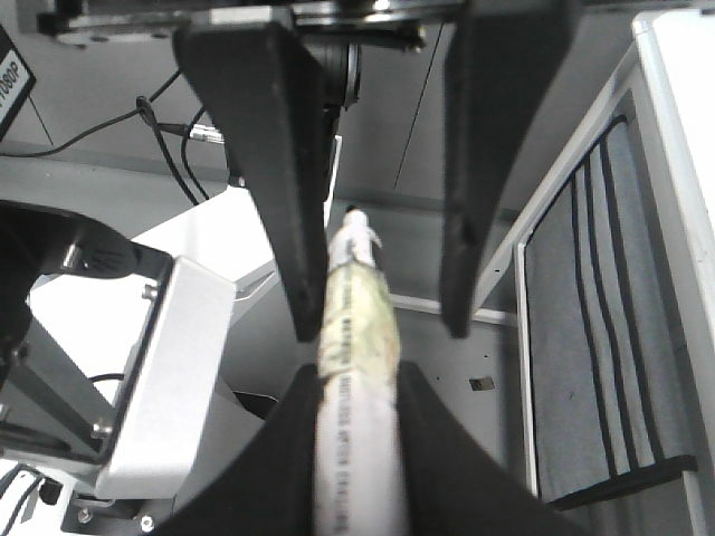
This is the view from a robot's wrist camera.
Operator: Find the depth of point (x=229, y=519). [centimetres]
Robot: Somewhere near 6.3 cm.
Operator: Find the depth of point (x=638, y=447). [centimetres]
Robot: Approximately 49.8 cm.
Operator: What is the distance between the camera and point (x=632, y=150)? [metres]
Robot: About 0.607 m from the camera.
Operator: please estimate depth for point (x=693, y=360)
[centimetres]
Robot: Roughly 42.8 cm from the viewpoint.
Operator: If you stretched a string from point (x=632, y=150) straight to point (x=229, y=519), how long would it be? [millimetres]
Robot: Approximately 645 mm.
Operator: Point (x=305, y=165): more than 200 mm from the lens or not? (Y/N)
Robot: N
